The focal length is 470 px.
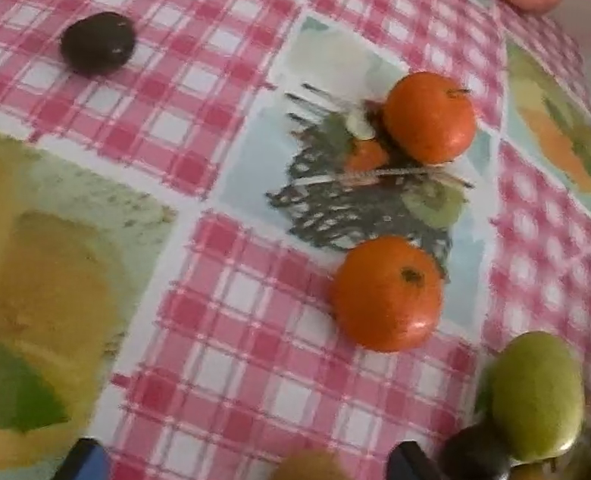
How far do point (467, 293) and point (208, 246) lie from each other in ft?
0.36

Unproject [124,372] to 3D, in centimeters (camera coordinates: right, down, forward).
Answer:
(-4.8, 3.7, 12.1)

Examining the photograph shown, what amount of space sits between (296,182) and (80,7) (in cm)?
11.6

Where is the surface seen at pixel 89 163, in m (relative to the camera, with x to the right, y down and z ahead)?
(-0.065, -0.027, 0.139)

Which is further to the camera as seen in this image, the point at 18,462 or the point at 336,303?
the point at 336,303

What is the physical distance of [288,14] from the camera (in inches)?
8.00

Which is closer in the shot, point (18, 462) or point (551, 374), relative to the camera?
point (18, 462)

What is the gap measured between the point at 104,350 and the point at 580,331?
234 millimetres

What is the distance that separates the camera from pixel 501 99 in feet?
0.83

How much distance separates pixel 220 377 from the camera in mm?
133

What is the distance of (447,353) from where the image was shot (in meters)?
0.17

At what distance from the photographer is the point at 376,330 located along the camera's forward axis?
0.14 m

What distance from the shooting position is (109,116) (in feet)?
0.49

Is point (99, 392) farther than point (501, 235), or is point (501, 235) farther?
point (501, 235)

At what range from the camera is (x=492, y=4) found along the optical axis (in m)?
0.31

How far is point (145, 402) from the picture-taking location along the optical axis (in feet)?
0.40

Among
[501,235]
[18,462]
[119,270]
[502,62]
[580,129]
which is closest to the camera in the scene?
[18,462]

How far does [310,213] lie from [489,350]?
9.6 centimetres

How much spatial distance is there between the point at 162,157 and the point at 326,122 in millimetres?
70

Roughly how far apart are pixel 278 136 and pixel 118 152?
6.0 centimetres

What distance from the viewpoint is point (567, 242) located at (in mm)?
238

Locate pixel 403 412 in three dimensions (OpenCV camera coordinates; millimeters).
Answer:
(40, 60, 156)

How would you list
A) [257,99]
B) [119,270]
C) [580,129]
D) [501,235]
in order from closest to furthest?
[119,270], [257,99], [501,235], [580,129]
